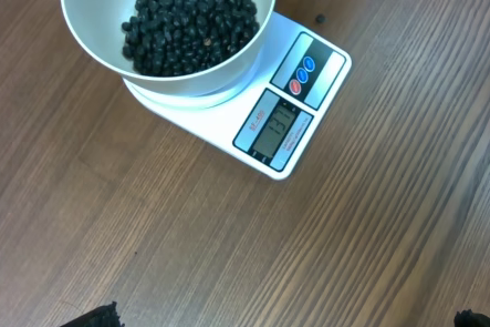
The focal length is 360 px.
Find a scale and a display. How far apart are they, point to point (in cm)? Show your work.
Scale: pixel (257, 118), depth ≈ 34.3 cm
Display: pixel (277, 128), depth ≈ 34.5 cm
Difference in the image plane ≈ 2.1 cm
Depth difference = 34.5 − 34.3 = 0.2 cm
Total distance = √(difference in the image plane² + depth difference²) = √(2.1² + 0.2²) = 2.1 cm
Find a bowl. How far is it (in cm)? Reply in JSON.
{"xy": [94, 17], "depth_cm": 29.7}
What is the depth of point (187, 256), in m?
0.338
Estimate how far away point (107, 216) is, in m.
0.341
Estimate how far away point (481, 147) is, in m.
0.373
